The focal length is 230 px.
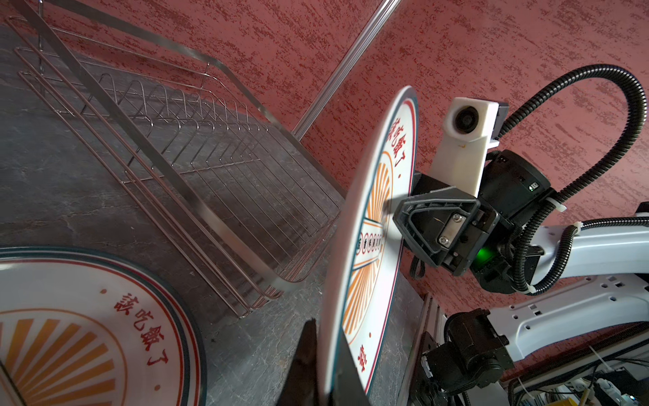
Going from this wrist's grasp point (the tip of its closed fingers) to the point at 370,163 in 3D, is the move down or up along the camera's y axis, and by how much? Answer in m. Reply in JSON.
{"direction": "up", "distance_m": 0.063}

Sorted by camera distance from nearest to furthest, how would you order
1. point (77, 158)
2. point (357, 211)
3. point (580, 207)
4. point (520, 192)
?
point (357, 211), point (520, 192), point (77, 158), point (580, 207)

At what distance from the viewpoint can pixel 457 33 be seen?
26.42 inches

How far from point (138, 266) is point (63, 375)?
0.076 m

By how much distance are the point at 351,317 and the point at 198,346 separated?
14.0 cm

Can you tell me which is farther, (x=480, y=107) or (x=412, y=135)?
(x=480, y=107)

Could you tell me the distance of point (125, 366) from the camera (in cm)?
16.5

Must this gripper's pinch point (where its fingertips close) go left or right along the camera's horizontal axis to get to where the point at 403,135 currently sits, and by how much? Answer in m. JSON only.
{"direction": "right", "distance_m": 0.054}

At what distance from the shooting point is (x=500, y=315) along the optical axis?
15.04 inches

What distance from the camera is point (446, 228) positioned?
19.3 centimetres

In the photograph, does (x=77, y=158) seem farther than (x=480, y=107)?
Yes

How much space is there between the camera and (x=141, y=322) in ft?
0.606

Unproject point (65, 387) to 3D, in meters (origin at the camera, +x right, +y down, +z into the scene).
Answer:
(-0.161, 0.108, 0.142)

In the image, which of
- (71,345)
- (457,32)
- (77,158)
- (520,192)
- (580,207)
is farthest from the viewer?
(457,32)

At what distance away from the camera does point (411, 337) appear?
0.494 meters

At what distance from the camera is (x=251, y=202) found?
0.429m

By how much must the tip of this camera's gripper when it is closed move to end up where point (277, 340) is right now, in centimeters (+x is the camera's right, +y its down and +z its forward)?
(-5.4, 11.0, 18.9)

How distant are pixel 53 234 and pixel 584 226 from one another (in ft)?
1.855

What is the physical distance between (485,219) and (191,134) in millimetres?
485

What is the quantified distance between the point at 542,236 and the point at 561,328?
0.178m

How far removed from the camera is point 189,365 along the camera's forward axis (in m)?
0.181

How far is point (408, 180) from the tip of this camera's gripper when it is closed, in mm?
144

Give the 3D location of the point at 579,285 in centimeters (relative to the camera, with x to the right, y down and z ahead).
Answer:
(39.4, 11.9, 34.8)

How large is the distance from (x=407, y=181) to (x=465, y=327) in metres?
0.354

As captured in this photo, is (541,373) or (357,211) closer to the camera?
(357,211)

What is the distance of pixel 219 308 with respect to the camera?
10.29 inches

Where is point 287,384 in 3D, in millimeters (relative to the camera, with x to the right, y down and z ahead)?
(-9, 47, 63)
